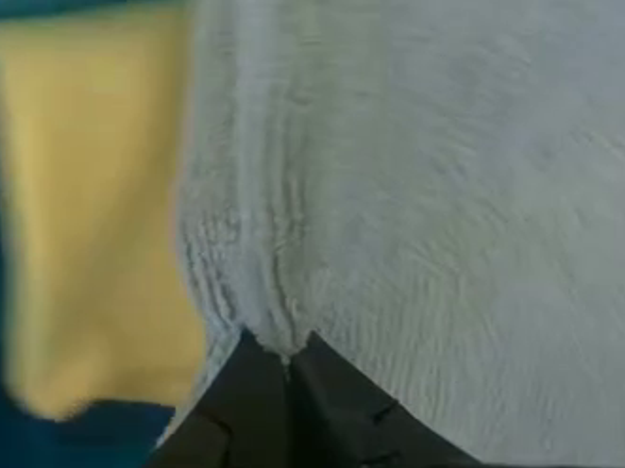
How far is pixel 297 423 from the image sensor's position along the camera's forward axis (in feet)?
0.265

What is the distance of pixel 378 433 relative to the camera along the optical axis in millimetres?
70

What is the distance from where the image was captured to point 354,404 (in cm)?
7.7

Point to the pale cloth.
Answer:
(508,172)

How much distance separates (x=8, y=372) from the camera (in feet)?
0.809

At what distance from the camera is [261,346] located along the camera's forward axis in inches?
3.81

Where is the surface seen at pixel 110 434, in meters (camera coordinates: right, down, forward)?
(-0.084, 0.084, 0.244)

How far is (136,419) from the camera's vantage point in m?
0.242

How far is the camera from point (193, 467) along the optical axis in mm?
59

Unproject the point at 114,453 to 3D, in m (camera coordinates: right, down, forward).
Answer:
(-0.083, 0.092, 0.244)

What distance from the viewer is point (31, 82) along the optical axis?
17.4 cm
